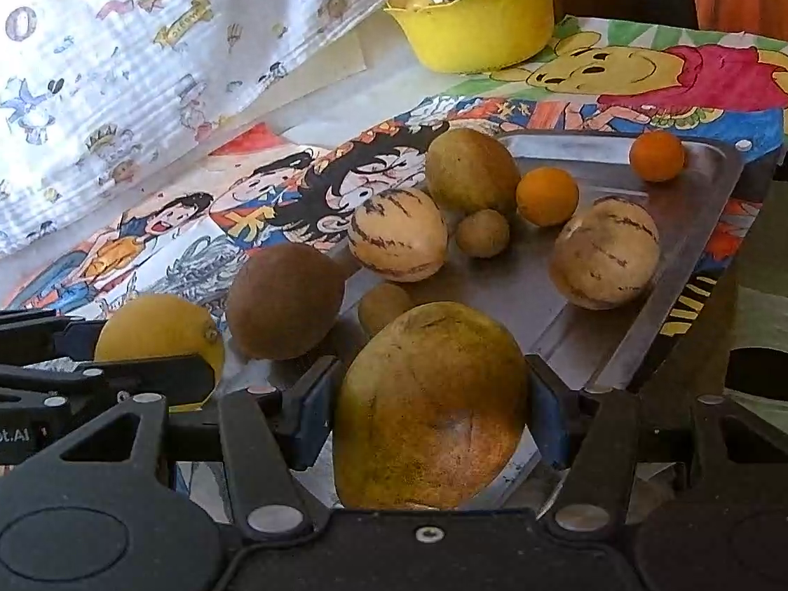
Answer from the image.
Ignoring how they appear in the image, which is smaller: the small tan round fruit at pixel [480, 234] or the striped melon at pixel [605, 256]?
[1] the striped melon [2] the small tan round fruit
[2]
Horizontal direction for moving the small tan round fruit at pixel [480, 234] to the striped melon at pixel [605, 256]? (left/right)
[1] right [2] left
[1]
